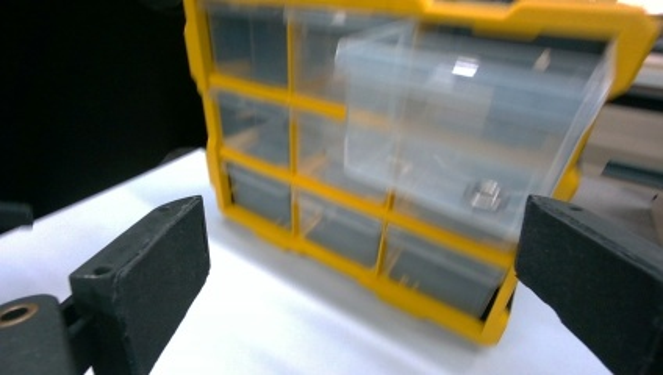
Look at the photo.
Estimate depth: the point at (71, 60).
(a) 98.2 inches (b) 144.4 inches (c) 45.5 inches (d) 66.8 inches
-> c
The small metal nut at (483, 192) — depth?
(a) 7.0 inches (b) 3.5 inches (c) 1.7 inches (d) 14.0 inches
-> a
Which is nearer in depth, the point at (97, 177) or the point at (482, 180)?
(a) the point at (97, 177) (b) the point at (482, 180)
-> b
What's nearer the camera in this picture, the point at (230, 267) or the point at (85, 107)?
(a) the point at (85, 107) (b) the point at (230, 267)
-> b
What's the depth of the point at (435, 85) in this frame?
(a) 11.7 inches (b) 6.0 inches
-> b
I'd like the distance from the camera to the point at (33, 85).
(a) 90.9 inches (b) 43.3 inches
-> b
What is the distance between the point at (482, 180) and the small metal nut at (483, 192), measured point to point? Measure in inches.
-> 0.3 inches
